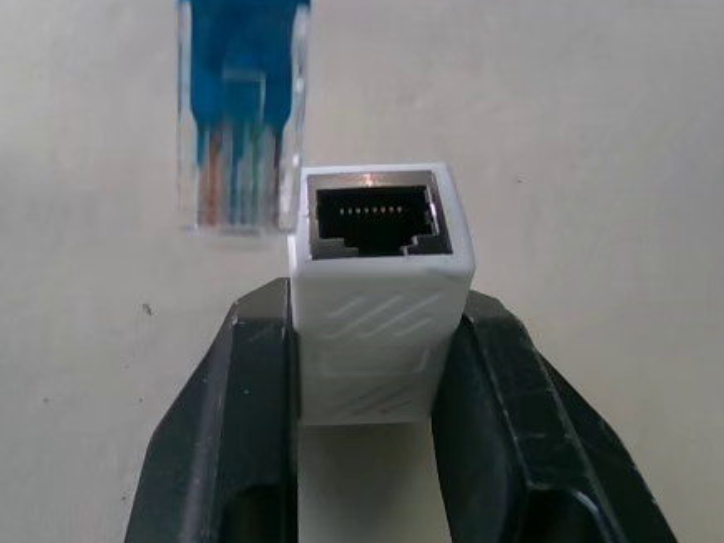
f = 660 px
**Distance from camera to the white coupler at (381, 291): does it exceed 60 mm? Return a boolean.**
True

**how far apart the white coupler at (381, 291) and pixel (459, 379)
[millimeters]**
15 mm.

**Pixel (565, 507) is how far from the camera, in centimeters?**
6.3 cm.

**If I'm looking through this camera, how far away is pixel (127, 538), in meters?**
0.059 m.

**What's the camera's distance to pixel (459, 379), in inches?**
3.2 in.

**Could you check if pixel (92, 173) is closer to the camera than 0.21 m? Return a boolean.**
True

